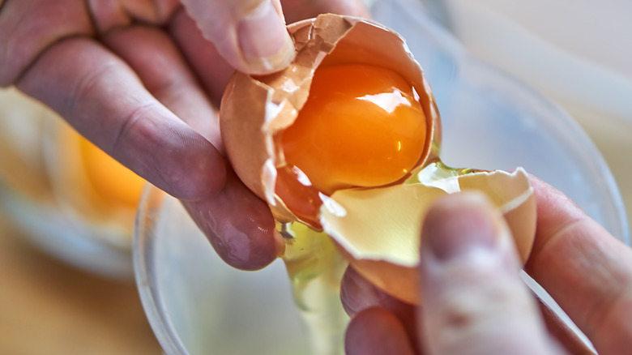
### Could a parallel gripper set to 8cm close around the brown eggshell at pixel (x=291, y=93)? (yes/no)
yes

